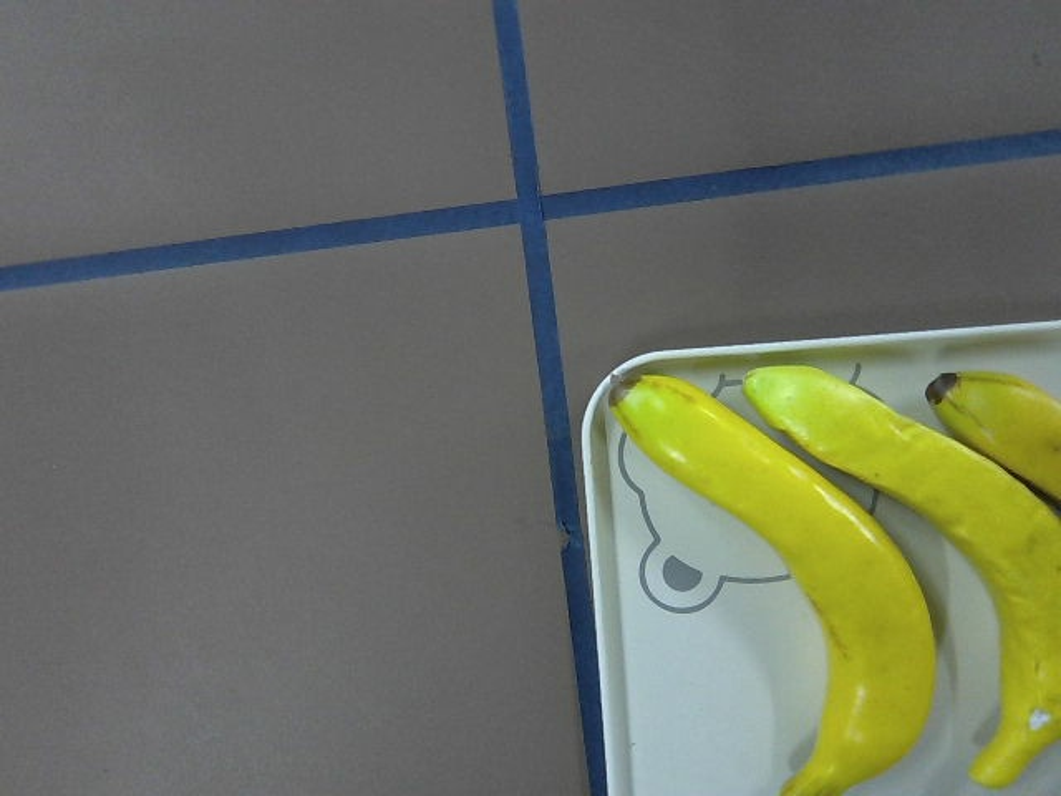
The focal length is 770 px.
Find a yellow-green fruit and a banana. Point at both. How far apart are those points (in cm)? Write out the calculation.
Yellow-green fruit: at (1003, 415), depth ≈ 28.3 cm
Banana: at (852, 572), depth ≈ 28.6 cm
Gap in the image plane ≈ 8.0 cm
Depth gap = 28.6 − 28.3 = 0.3 cm
Total distance = √(gap in the image plane² + depth gap²) = √(8.0² + 0.3²) = 8.0 cm
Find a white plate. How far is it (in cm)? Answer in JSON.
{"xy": [708, 637], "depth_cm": 32.4}
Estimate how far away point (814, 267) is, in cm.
31.3
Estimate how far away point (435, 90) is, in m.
0.310
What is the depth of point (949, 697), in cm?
32.7
